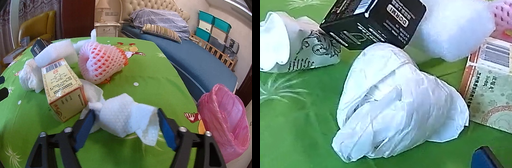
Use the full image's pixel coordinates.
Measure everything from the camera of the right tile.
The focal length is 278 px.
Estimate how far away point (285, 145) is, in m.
0.186
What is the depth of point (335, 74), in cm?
25.1
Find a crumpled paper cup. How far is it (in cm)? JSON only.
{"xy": [288, 48], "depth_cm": 21.1}
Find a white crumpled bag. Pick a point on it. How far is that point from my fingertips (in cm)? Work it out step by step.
Where the fingertips would meet: pixel (365, 150), depth ≈ 13.1 cm
White crumpled bag: pixel (395, 102), depth ≈ 15.1 cm
Forward = object depth - fingertip depth = 15.1 - 13.1 = 2.0 cm
Right of the fingertips ≈ 1.6 cm
Down from the fingertips ≈ -2.1 cm
Total distance = √(forward² + right² + down²) = √(2.0² + 1.6² + (-2.1)²) = 3.3 cm
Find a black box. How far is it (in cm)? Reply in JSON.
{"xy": [375, 14], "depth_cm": 17.7}
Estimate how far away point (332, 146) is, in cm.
18.7
